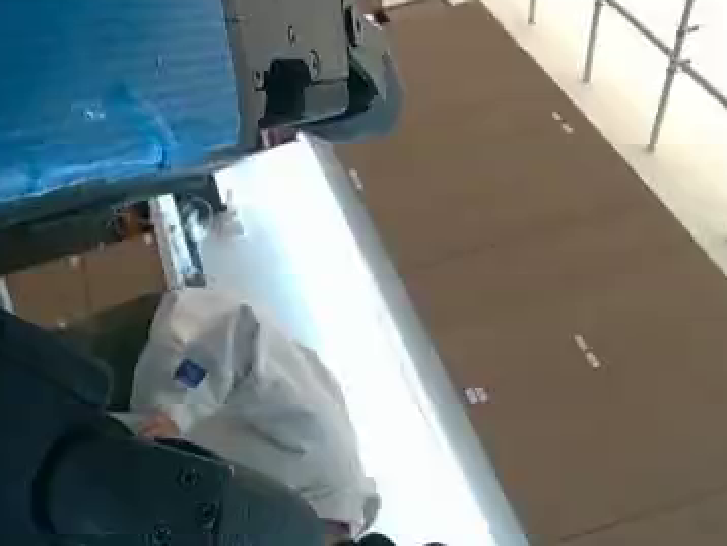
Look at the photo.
Along the viewing axis, the surface at (340, 240) lies beyond the surface at (553, 270) by 0.64 meters.
Along the viewing axis, the surface at (275, 297) lies beyond the surface at (496, 335) by 0.62 meters.
Along the viewing axis, the surface at (673, 59) lies beyond the surface at (354, 189) by 0.45 meters.
The distance between the lens and the surface at (25, 277) is 2.64 meters.
From the surface at (25, 277) to the surface at (496, 335) it is 1.58 meters.
